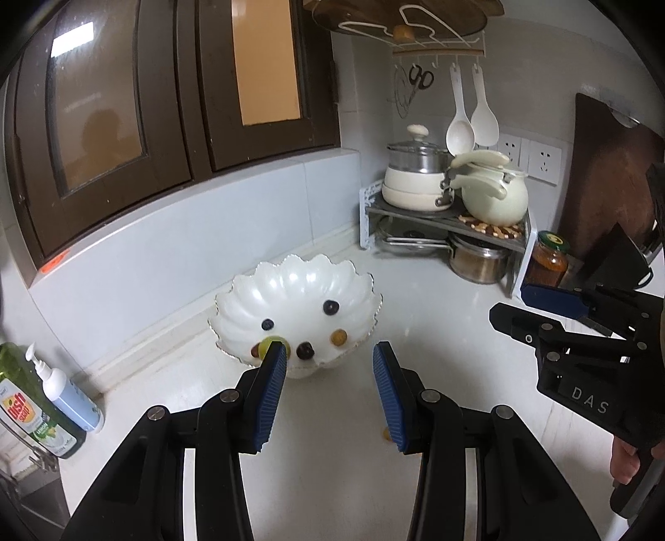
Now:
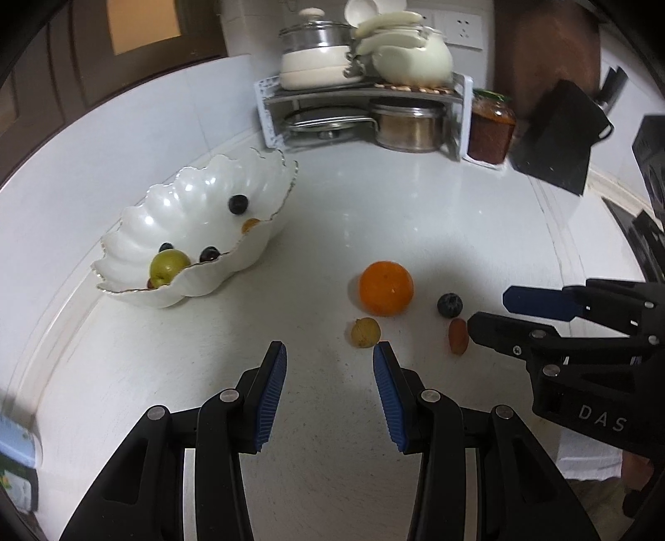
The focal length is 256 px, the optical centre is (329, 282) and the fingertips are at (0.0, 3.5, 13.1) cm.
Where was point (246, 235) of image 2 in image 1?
[336, 348]
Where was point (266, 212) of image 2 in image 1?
[352, 324]
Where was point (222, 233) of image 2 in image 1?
[315, 329]
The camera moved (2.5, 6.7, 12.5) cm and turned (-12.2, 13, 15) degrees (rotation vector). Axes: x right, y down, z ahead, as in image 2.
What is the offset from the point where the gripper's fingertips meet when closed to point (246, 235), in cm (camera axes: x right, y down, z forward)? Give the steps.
Same point in image 1: (336, 348)
Lens distortion: too large to triangulate
Estimated depth ≈ 19.2 cm
Right of the camera ≈ -6.5 cm
Down from the camera ≈ -3.7 cm
From the fingertips = (right, down, depth) − fingertips = (-6.5, -3.7, 19.2) − (0.0, 3.5, 13.1) = (-6.5, -7.2, 6.1) cm
Between the fingers? no
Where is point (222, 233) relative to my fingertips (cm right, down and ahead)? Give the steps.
Same point in image 1: (315, 329)
Lens distortion: too large to triangulate
Estimated depth ≈ 30.7 cm
Right of the camera ≈ -13.8 cm
Down from the camera ≈ -6.3 cm
From the fingertips = (right, down, depth) − fingertips = (-13.8, -6.3, 30.7) − (0.0, 3.5, 13.1) = (-13.8, -9.8, 17.6) cm
Between the fingers? no
